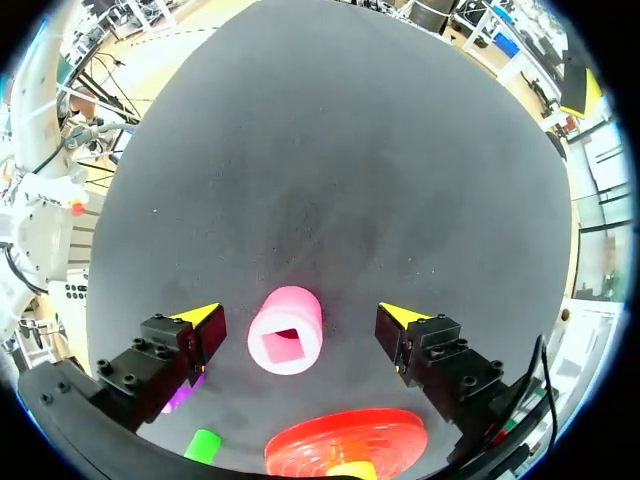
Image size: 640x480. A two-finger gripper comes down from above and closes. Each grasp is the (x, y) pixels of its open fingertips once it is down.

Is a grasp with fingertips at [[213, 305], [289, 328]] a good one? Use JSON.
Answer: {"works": false, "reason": "finger_hits_object"}

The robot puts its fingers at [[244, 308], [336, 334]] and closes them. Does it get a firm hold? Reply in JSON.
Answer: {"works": true}

